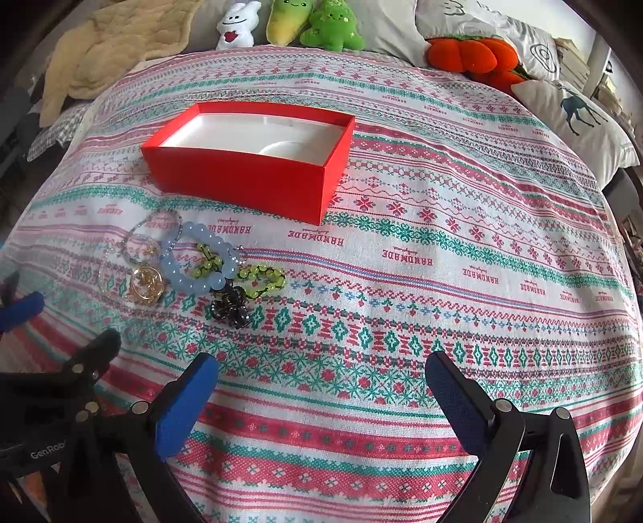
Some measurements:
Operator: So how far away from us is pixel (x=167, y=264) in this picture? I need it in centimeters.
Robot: About 16.4 centimeters
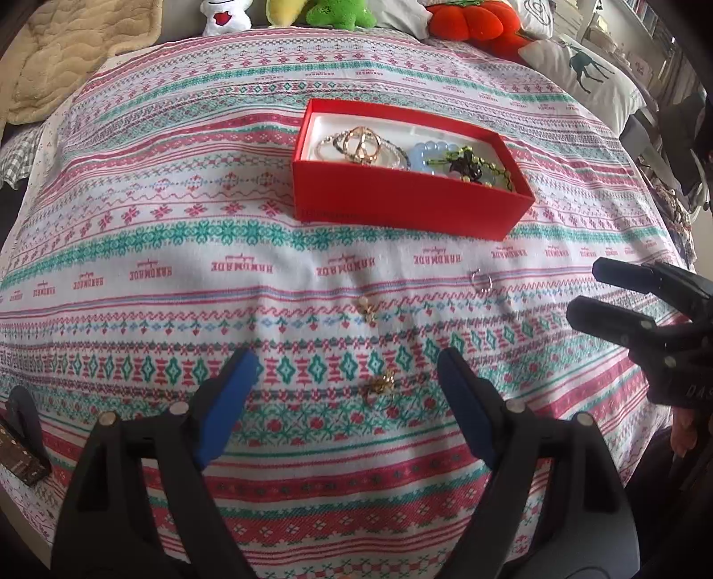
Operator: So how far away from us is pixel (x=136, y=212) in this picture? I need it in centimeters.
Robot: About 15.8 centimeters
